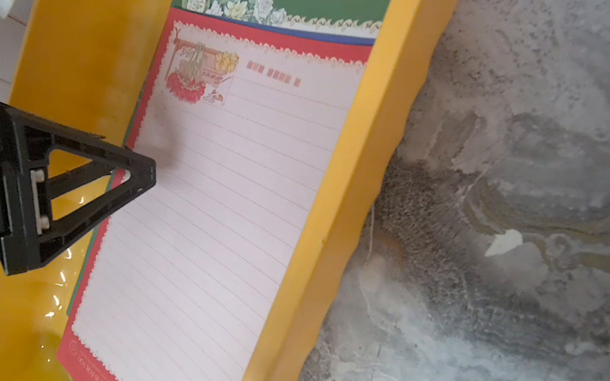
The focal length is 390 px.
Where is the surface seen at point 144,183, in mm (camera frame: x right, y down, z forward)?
(-90, -3, 209)

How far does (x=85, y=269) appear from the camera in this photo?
0.26 meters

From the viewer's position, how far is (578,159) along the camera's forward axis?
0.15m

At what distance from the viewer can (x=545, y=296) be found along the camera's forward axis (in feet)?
0.48

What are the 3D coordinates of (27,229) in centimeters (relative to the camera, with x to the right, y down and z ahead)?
(-12.0, 1.5, 15.3)

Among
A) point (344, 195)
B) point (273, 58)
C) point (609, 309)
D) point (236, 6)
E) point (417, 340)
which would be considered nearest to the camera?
point (344, 195)

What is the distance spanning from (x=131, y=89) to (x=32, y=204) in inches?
5.58

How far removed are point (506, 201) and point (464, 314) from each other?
4.2 cm

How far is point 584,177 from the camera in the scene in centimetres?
15.0

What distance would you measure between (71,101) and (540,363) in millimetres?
291

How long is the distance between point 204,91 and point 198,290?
0.367ft

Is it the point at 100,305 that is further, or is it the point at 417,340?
the point at 100,305

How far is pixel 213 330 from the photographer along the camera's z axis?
8.02 inches

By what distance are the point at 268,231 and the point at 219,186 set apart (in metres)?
0.04

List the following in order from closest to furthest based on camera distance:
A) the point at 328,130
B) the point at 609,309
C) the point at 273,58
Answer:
the point at 609,309 < the point at 328,130 < the point at 273,58

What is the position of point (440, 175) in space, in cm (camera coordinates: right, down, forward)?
(5.3, -0.5, 17.2)

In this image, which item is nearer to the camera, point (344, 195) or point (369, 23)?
point (344, 195)

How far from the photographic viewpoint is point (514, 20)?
0.17 metres

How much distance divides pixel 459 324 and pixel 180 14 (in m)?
0.23

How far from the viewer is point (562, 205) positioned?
0.15m

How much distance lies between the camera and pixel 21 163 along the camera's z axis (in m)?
0.15

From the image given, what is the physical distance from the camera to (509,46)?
17.0 centimetres

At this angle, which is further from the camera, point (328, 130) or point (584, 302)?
point (328, 130)
